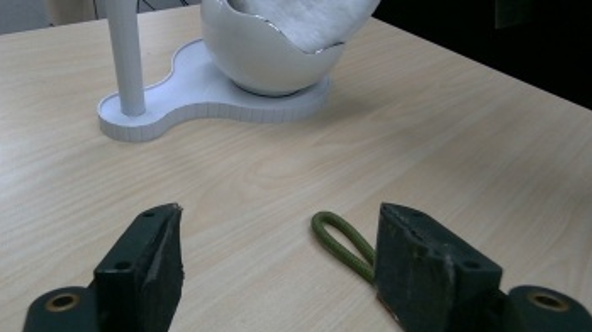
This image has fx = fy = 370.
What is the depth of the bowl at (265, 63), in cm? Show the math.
True span ≈ 11.1 cm
Edges: (203, 32), (321, 77)
Apparent span = √((321 − 203)² + (77 − 32)²) = 126 px
Depth = focal length × true span ÷ apparent span = 370 × 11.1 ÷ 126 = 32.6 cm
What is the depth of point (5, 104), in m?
0.314
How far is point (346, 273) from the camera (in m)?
0.233
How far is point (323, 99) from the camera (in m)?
0.371
